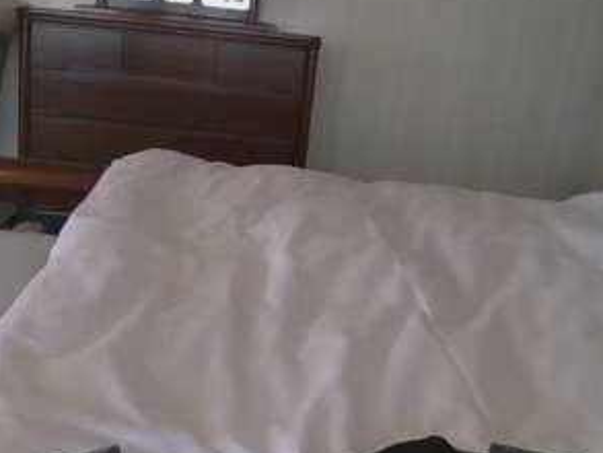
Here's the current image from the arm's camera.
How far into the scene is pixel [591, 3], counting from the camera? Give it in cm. 374.0
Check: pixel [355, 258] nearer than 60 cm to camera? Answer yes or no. no
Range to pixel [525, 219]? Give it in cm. 159.2
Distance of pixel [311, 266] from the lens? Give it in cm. 109.6
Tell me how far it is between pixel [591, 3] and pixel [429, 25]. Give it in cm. 73.6
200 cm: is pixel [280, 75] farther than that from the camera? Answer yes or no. yes
